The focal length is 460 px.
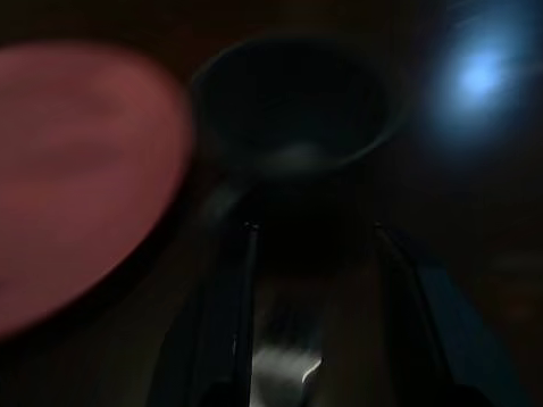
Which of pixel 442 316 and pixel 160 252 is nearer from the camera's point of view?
pixel 442 316

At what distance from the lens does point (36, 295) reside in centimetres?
18.4

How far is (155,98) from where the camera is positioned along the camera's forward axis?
0.265 metres

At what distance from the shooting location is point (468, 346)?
0.073m

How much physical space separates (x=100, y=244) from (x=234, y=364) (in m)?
0.151

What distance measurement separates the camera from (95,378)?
0.560 ft

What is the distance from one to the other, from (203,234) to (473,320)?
5.95 inches

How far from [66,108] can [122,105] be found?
3.7cm

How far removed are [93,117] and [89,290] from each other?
0.404 ft

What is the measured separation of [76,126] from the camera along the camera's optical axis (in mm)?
269

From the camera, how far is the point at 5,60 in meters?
0.289

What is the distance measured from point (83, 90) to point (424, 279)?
25.9cm

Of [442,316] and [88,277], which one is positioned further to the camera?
[88,277]

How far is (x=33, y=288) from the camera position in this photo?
188mm

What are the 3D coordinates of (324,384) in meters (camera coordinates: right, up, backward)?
(0.018, -0.061, -0.160)

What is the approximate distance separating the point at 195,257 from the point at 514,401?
0.152 m

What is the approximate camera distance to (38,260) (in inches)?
7.98

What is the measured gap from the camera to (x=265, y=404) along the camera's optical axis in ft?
0.514

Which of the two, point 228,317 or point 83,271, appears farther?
point 83,271

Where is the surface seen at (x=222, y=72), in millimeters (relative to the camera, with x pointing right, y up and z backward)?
(-22, 57, -198)

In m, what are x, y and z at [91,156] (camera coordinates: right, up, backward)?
(-0.099, 0.026, -0.253)
